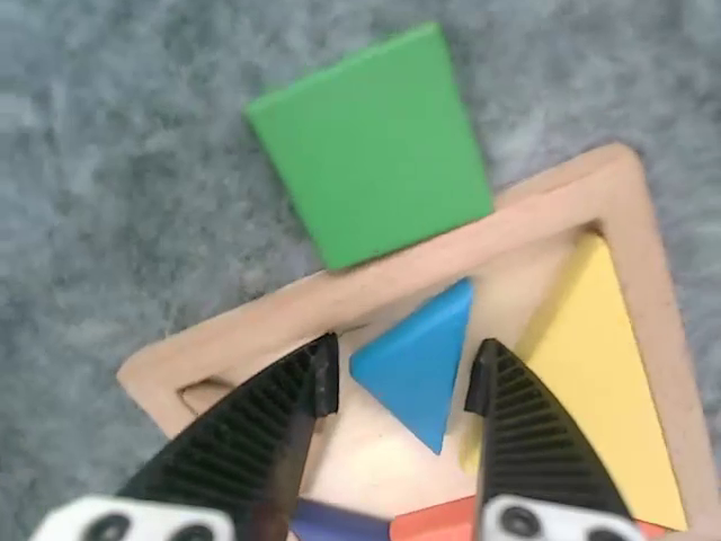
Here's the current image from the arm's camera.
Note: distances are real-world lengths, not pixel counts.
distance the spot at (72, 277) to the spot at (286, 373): 5 centimeters
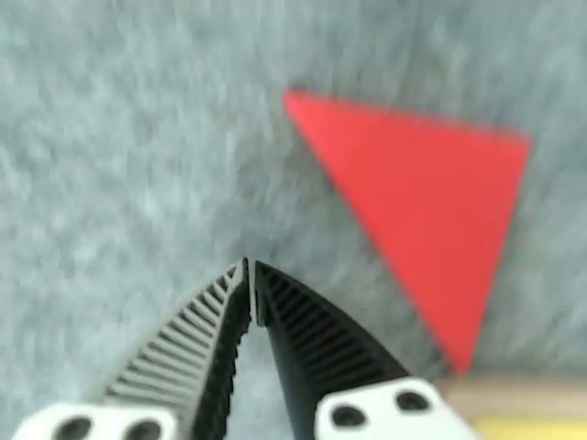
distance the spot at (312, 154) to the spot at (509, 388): 9 centimeters
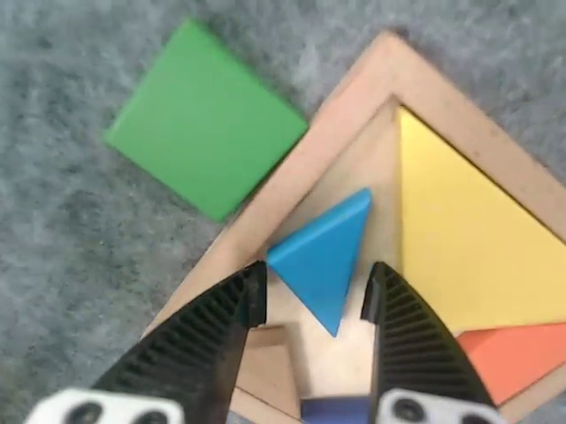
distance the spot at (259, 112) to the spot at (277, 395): 9 centimeters
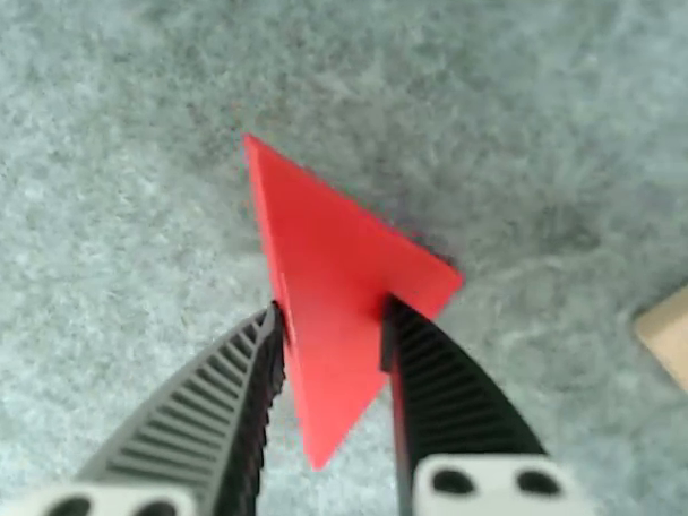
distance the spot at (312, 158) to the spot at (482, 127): 4 centimeters
